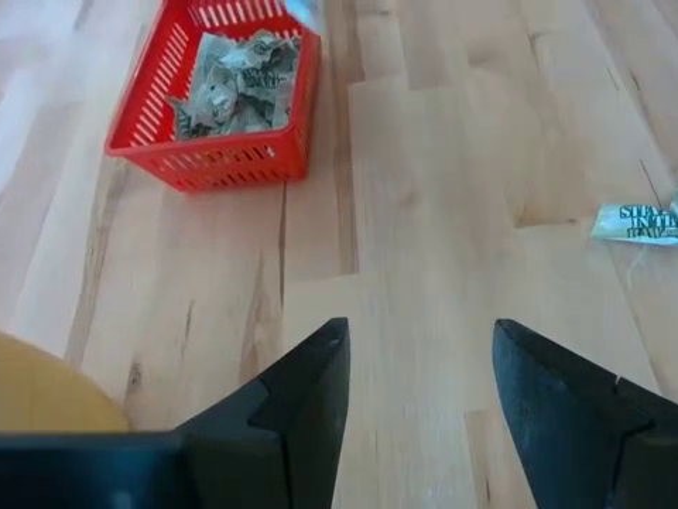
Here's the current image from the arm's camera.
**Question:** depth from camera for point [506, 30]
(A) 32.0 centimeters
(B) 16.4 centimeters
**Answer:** (A) 32.0 centimeters

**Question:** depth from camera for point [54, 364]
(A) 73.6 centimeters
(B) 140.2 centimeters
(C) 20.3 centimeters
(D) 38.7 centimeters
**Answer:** (C) 20.3 centimeters

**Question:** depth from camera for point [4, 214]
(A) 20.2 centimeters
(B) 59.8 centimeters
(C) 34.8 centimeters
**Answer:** (C) 34.8 centimeters

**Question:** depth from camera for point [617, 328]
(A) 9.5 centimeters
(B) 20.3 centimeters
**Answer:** (B) 20.3 centimeters

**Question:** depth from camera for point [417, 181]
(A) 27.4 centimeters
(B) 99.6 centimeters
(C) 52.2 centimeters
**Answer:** (A) 27.4 centimeters

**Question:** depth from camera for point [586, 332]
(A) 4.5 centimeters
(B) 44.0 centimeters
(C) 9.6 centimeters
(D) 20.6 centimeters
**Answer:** (D) 20.6 centimeters

